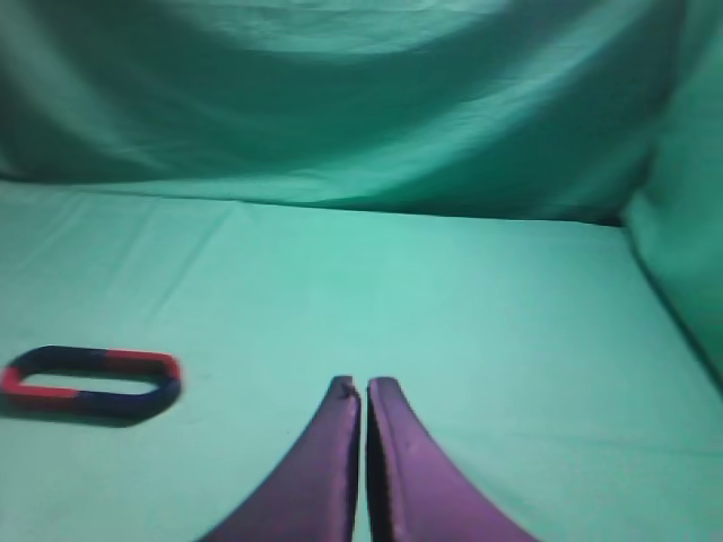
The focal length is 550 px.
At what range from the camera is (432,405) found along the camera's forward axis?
450 mm

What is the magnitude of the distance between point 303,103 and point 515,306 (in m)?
0.332

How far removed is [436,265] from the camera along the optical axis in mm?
603

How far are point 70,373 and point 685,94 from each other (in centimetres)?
63.4

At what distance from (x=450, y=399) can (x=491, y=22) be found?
0.381 meters

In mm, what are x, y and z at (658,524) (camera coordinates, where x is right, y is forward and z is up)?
(195, 369, -181)

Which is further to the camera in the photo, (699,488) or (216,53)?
(216,53)

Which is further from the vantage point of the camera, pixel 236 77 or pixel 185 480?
pixel 236 77

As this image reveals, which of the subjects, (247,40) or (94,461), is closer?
(94,461)

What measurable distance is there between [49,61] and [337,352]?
49.7cm

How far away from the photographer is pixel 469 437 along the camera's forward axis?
42.5 cm

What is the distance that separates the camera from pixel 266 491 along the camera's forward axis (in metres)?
0.074

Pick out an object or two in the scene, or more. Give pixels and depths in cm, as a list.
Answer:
- magnet (93, 383): 46.9 cm

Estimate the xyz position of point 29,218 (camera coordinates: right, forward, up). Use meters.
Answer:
(-0.410, 0.686, 0.039)

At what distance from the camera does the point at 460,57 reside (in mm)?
597

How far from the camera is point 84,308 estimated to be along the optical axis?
549 mm

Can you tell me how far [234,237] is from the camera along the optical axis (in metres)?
0.648

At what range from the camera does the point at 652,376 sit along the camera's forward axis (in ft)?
1.555
